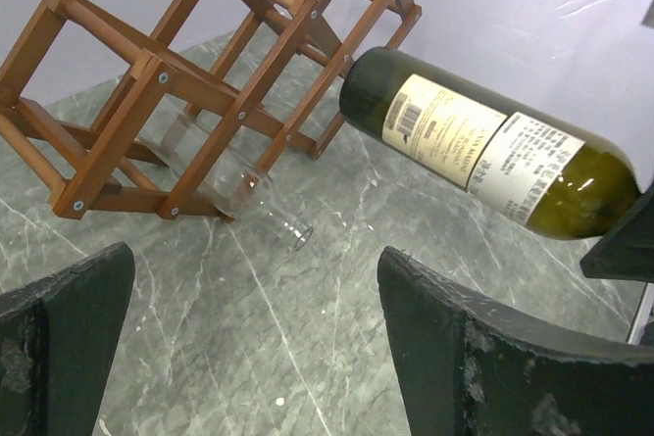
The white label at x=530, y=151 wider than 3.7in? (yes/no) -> no
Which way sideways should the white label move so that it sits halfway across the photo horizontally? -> left
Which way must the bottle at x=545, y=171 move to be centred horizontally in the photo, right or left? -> left
